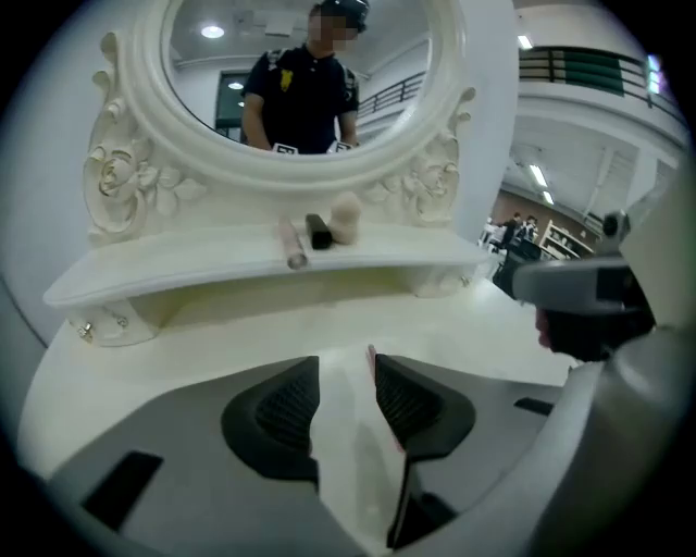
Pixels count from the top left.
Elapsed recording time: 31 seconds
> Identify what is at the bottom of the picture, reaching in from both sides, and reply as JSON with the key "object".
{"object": "gripper jaws"}
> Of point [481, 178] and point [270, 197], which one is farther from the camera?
point [481, 178]
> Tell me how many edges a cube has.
12 edges
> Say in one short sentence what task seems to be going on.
Someone seems to be using a gripper to handle or tidy small cosmetic items on a dressing table.
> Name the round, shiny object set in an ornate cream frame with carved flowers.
It is a mirror.
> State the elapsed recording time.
31 seconds
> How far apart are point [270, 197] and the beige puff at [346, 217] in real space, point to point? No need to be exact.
0.12 m
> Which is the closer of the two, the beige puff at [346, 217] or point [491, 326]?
the beige puff at [346, 217]
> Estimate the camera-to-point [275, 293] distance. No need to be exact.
0.23 m
